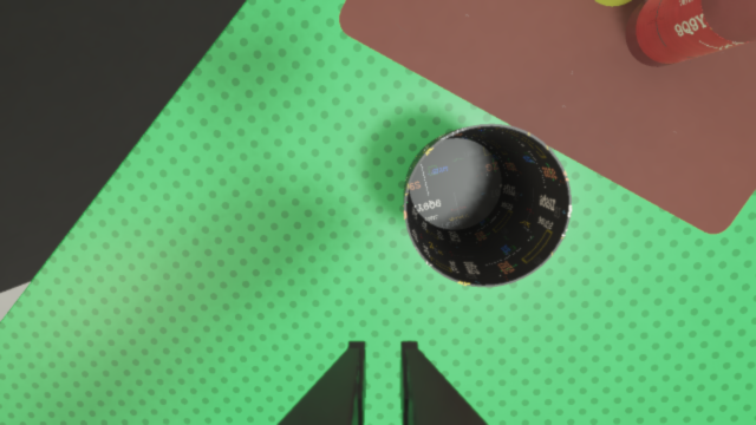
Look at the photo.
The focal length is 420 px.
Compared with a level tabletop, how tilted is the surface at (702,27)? approx. 90°
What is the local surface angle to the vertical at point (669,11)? approx. 0°
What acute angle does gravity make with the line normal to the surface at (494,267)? approx. 90°
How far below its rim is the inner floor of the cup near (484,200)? approx. 0.12m
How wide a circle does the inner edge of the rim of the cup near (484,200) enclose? approx. 0.09m
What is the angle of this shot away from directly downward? approx. 10°
